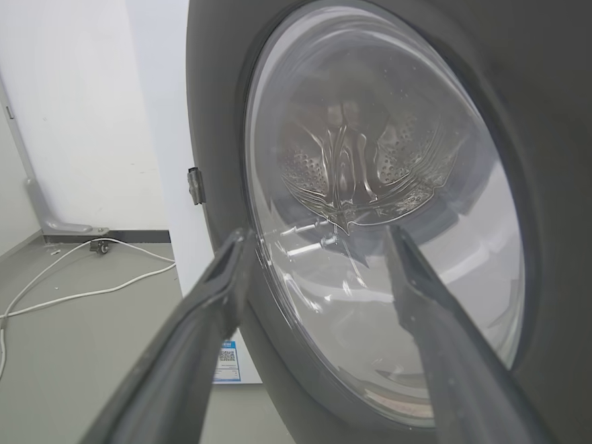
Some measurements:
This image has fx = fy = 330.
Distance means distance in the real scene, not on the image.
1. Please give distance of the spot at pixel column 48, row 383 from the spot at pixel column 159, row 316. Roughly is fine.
254 millimetres.
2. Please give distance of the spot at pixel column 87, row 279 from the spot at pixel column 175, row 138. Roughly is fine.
832 millimetres.
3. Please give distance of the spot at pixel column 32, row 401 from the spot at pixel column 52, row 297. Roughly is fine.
364 millimetres.
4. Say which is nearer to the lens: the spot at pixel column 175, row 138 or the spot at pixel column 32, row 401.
The spot at pixel column 175, row 138.
